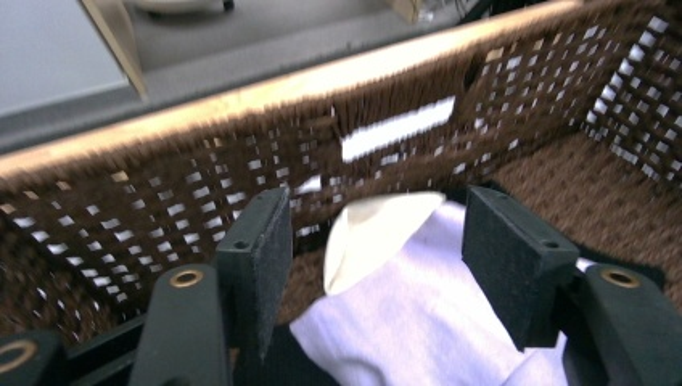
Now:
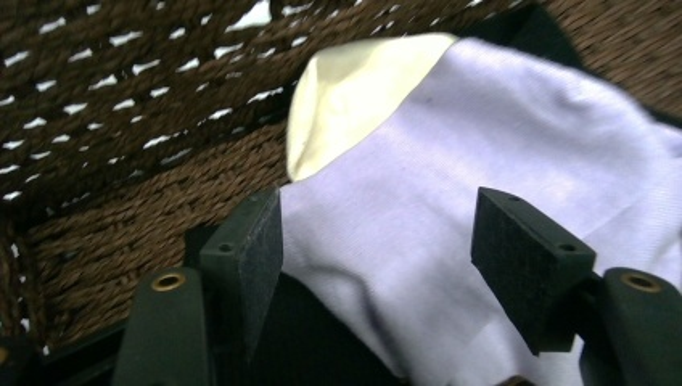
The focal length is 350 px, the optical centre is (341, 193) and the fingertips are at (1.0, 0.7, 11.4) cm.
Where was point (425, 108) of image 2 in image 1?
[423, 245]
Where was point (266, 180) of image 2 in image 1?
[305, 293]
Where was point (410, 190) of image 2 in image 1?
[414, 303]
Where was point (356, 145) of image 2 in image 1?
[375, 270]
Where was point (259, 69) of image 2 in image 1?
[310, 216]
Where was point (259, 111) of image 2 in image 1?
[302, 242]
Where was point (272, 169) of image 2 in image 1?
[310, 285]
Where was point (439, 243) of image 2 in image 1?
[436, 345]
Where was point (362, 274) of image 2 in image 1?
[380, 366]
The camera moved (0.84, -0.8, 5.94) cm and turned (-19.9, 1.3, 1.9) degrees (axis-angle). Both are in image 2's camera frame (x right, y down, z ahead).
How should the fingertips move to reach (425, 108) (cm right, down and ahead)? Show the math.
Same point in image 1: (423, 245)
Lens distortion: small
Without the rotation = (423, 245) rotated by (19.9, -1.3, -1.9) degrees = (415, 120)
Parallax in y = 120 - 108 = 12 px
Pixels from centre = 120 - 193 = -73 px
Depth = (focal length · move down - pixels from centre · move ahead) / parallax = (350 · (-0.8) - (-73) · 5.94) / 12 = (-280 - (-433.62)) / 12 = 153.62 / 12 = 12.8 cm
Right of the camera = (x - centre x) · depth / focal length = (425 - 341) · 12.8 / 350 = 3.1 cm
Down from the camera = (y - centre y) · depth / focal length = (108 - 193) · 12.8 / 350 = -3.1 cm
Offset = (right, down, depth) - fingertips = (3.1, -3.1, 12.8) - (1.0, 0.7, 11.4) = (2.1, -3.8, 1.4) cm
Is that point where the fingertips would close? no
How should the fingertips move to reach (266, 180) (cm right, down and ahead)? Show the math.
Same point in image 1: (305, 293)
Lens distortion: small
Without the rotation = (305, 293) rotated by (19.9, -1.3, -1.9) degrees = (300, 170)
Parallax in x = 300 - 266 = 34 px
Pixels from centre = 300 - 341 = -41 px
Depth = (focal length · move right - pixels from centre · move ahead) / parallax = (350 · 0.84 - (-41) · 5.94) / 34 = (294 - (-243.54)) / 34 = 537.54 / 34 = 15.8 cm
Right of the camera = (x - centre x) · depth / focal length = (266 - 341) · 15.8 / 350 = -3.4 cm
Down from the camera = (y - centre y) · depth / focal length = (180 - 193) · 15.8 / 350 = -0.6 cm
Offset = (right, down, depth) - fingertips = (-3.4, -0.6, 15.8) - (1.0, 0.7, 11.4) = (-4.4, -1.3, 4.4) cm
Is that point where the fingertips would close? no
